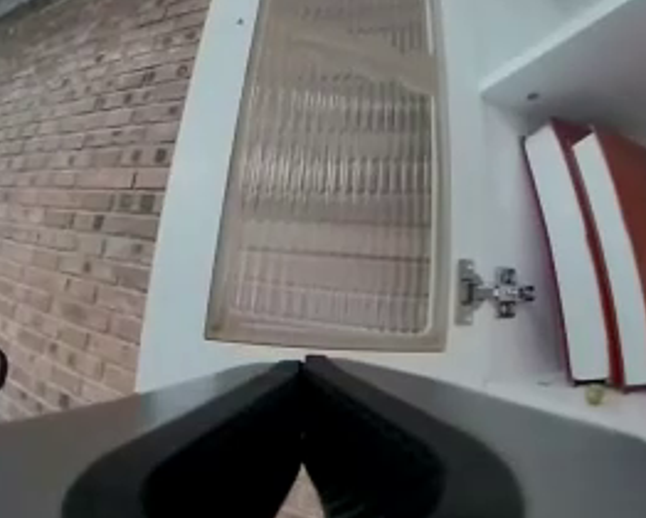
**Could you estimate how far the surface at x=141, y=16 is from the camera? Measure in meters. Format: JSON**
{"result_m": 0.924}

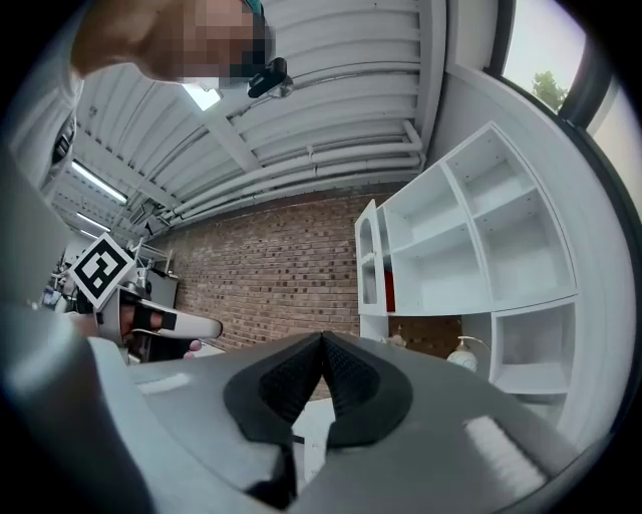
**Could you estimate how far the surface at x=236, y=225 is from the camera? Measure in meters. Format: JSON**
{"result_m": 1.839}

